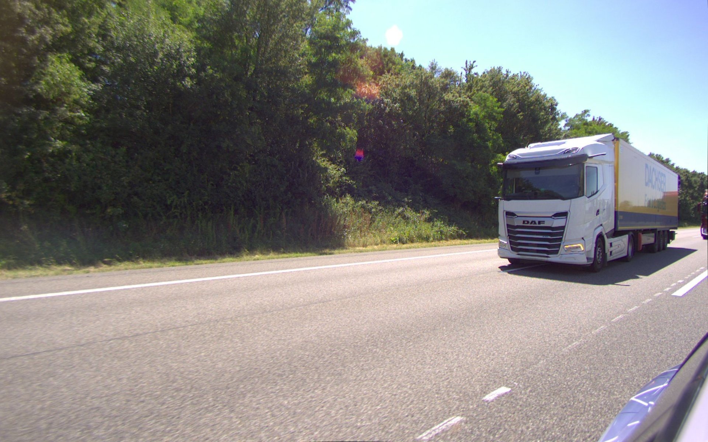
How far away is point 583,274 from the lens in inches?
375

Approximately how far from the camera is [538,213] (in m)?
10.5

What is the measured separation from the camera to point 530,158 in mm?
10917

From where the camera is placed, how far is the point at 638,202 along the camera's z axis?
13190 mm

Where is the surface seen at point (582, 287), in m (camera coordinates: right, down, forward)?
(4.99, 1.45, 7.83)

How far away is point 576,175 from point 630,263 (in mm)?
3231

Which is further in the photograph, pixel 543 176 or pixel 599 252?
pixel 543 176

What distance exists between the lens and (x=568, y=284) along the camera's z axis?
8049 millimetres

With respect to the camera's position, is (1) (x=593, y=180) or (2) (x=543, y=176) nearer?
(1) (x=593, y=180)

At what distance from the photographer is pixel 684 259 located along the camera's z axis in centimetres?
1321

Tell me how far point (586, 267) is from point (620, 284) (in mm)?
2613

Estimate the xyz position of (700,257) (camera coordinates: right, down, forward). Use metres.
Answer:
(13.42, 1.48, 13.97)

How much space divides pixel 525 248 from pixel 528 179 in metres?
2.63

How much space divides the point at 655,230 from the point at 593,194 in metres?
9.06

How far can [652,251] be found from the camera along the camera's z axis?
52.7 feet

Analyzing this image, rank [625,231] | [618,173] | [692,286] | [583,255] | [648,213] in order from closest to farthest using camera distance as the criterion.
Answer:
[692,286]
[583,255]
[618,173]
[625,231]
[648,213]

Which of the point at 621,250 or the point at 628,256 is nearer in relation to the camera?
the point at 621,250

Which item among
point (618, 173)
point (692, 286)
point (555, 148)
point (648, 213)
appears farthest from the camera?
point (648, 213)

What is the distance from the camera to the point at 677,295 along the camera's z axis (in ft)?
22.8

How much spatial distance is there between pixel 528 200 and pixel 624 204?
3.73 m

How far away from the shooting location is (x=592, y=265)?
1045 cm

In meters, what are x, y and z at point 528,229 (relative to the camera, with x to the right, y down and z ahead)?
(5.26, 0.36, 10.75)

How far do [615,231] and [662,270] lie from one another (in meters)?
1.59
